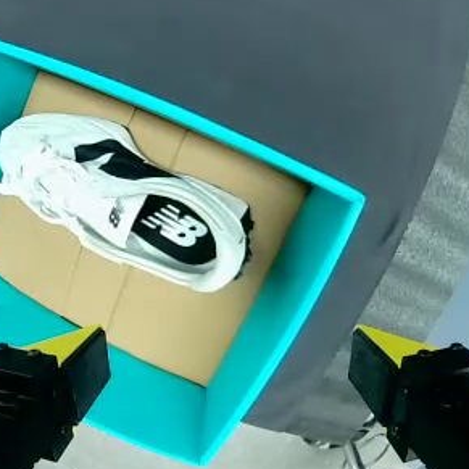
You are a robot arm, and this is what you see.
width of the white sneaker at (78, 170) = 92 mm
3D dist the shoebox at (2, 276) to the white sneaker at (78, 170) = 252 mm
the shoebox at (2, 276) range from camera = 382 mm
